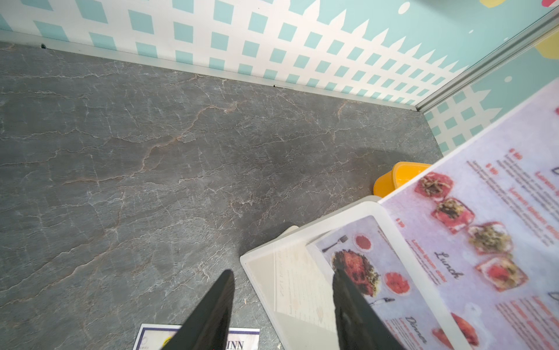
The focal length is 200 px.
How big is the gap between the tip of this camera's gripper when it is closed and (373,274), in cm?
9.6

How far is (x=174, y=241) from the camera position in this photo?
0.26 m

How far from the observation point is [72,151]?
9.72 inches

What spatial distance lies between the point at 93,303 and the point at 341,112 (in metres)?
0.54

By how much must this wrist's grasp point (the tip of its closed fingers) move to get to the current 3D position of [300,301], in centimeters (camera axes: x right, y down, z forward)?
(2.1, 8.7, 12.2)

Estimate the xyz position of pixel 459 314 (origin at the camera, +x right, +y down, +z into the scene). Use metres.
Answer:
(0.114, 0.086, 0.124)

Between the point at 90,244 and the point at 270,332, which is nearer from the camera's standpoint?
the point at 90,244

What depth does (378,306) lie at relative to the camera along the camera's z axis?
0.16 meters

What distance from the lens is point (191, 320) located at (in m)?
0.06

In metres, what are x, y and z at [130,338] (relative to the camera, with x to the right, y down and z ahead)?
(-0.163, 0.171, 0.211)

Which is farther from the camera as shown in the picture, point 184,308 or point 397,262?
point 184,308

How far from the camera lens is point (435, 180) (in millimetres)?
126

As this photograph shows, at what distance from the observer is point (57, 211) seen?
0.730 ft

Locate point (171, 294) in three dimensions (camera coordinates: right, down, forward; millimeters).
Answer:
(-134, 142, 238)

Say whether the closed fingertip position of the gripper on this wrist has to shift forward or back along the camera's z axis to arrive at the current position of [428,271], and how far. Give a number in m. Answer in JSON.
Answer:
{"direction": "forward", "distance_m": 0.035}

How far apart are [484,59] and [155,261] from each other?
2.963ft

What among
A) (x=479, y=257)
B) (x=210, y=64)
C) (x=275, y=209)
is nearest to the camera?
(x=479, y=257)

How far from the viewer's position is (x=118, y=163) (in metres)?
0.26

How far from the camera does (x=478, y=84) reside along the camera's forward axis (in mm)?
595

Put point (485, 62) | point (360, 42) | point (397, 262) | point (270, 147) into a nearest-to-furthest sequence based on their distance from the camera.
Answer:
point (397, 262) → point (270, 147) → point (360, 42) → point (485, 62)

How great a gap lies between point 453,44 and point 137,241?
0.77 m

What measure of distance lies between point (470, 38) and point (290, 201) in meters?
0.60

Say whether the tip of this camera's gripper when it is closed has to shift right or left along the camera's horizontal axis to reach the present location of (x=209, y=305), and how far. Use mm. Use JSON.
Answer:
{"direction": "left", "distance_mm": 26}

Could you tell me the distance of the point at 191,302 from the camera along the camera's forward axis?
0.24m

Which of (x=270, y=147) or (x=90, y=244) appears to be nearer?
(x=90, y=244)

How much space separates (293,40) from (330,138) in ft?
0.68

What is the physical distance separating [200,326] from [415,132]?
0.73m
